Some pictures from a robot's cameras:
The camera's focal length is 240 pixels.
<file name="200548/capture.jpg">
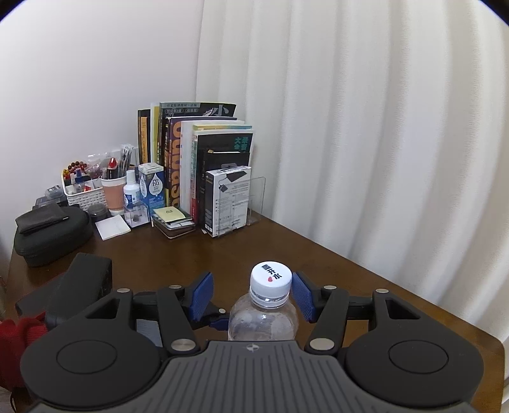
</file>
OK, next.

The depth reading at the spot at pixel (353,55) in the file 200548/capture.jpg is 37.5 cm.
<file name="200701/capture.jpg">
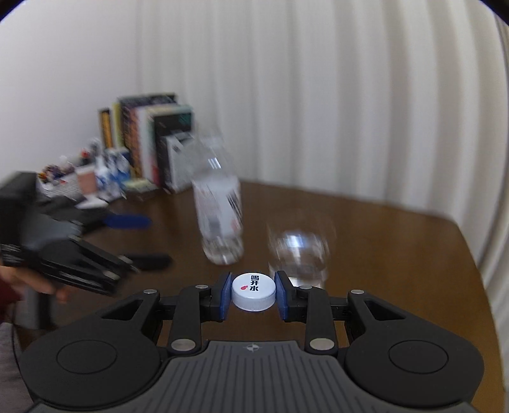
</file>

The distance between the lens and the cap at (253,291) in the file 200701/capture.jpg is 12.3 cm.
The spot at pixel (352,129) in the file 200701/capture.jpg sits 53.4 cm from the camera.
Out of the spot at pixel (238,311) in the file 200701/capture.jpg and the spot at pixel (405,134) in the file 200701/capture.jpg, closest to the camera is the spot at pixel (238,311) in the file 200701/capture.jpg.
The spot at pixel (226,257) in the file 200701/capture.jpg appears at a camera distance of 33.1 cm.
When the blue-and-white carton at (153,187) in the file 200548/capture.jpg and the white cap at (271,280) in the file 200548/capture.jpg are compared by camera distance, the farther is the blue-and-white carton.
